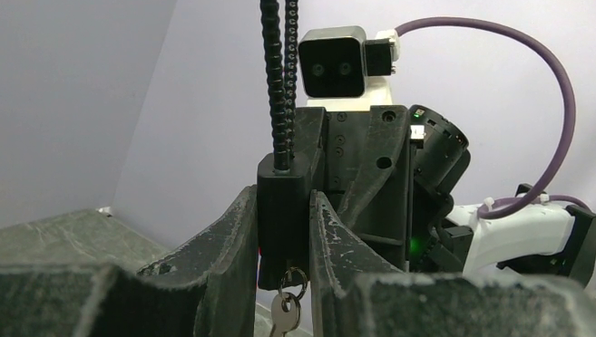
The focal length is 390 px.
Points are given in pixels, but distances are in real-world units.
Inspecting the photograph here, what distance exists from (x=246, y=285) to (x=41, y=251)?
2.476ft

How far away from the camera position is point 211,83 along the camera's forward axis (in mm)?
873

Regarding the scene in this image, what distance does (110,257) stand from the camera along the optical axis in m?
0.772

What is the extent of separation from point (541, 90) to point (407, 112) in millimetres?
642

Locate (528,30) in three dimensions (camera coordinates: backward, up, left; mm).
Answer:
(-708, 258, -430)

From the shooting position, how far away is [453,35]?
744 millimetres

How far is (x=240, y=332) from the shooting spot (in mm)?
107

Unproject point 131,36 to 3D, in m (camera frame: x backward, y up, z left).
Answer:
(-0.809, 0.276, 0.349)

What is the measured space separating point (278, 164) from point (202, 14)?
82.9cm

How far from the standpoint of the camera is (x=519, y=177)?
736 mm

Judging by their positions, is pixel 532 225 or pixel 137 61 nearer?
pixel 532 225

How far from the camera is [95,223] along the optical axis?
2.851ft

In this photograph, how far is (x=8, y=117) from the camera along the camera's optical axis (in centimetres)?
65.1

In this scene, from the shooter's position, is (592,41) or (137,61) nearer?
(592,41)

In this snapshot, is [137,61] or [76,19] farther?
[137,61]

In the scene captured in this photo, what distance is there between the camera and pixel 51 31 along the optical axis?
65.0 cm

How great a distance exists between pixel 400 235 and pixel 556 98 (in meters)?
0.675

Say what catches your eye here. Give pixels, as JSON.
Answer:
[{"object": "key", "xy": [278, 331]}, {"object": "cable lock", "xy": [283, 204]}]
